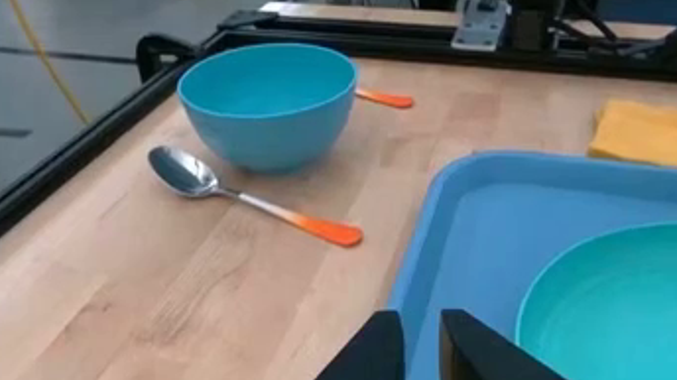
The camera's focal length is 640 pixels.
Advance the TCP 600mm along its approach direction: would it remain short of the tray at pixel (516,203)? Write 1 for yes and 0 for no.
0
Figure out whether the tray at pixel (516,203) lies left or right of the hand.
Right.
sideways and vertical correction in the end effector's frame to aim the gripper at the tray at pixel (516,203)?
Right by 116mm, then down by 104mm.
